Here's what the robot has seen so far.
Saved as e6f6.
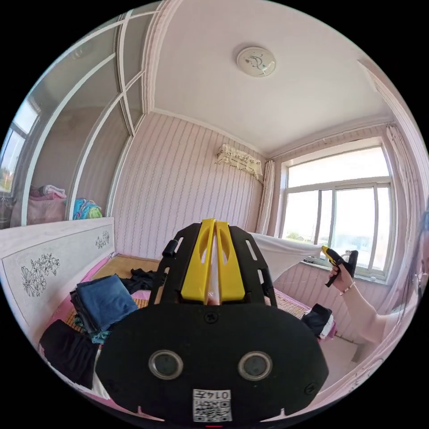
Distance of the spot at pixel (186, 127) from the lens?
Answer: ~1.94 m
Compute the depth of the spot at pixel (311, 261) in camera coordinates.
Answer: ~1.52 m
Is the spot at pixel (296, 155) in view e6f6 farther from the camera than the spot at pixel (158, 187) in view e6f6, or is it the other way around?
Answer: The spot at pixel (296, 155) in view e6f6
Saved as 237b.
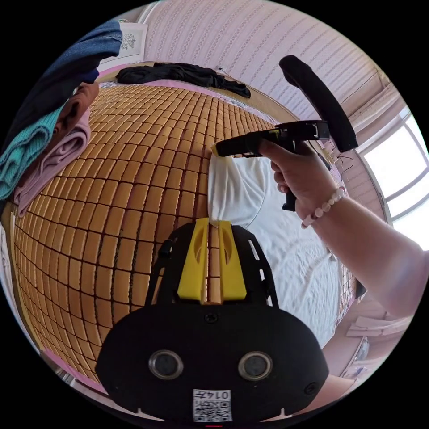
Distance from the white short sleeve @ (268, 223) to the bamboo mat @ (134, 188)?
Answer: ~0.22 m
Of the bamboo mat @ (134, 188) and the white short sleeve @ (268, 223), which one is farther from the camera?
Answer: The white short sleeve
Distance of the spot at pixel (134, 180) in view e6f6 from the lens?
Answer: ~1.66 m
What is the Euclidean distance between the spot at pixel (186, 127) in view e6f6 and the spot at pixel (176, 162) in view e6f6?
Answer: ~0.77 m
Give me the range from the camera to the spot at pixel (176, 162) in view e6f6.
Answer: ~1.90 m
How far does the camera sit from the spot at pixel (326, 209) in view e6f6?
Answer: ~1.56 m
